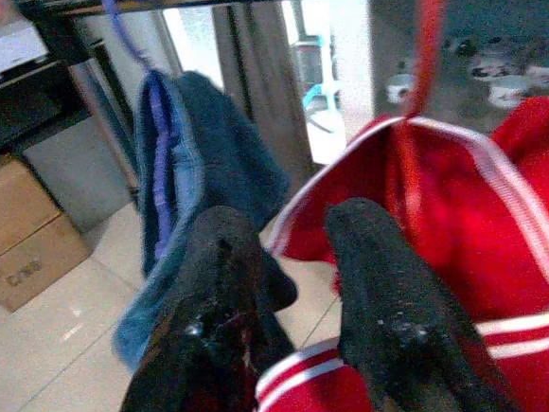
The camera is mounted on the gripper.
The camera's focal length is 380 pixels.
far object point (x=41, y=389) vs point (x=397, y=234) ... Point (x=41, y=389)
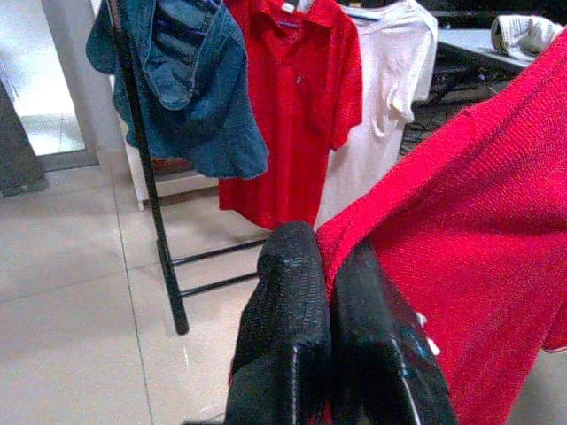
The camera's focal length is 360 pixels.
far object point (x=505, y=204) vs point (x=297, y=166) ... Point (x=297, y=166)
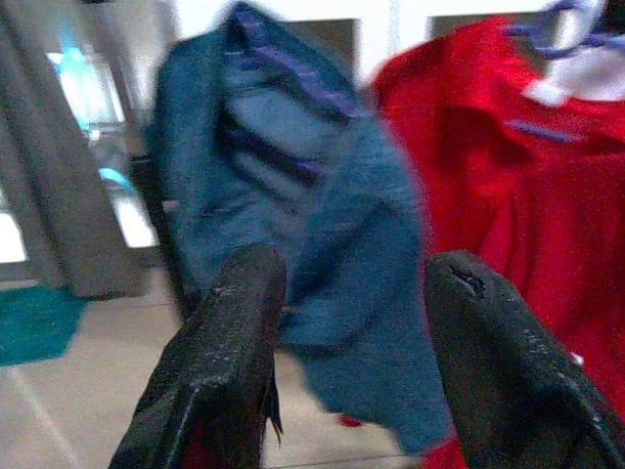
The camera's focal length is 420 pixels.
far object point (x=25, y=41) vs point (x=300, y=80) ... Point (x=25, y=41)
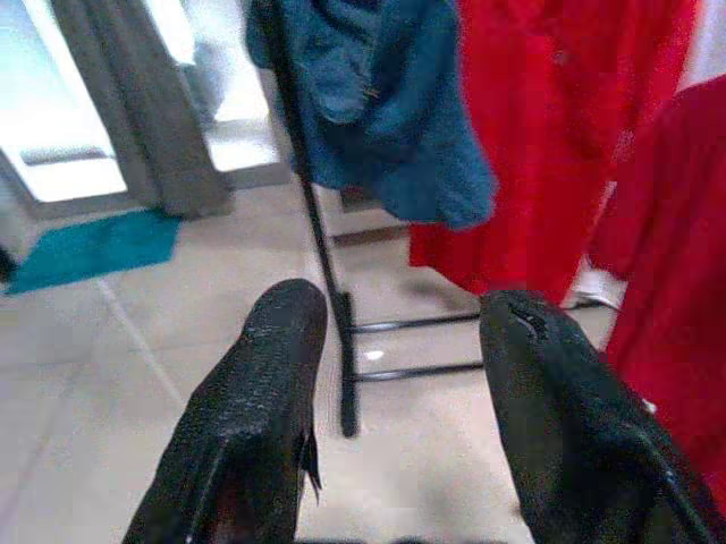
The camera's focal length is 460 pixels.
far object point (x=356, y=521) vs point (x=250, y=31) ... Point (x=356, y=521)
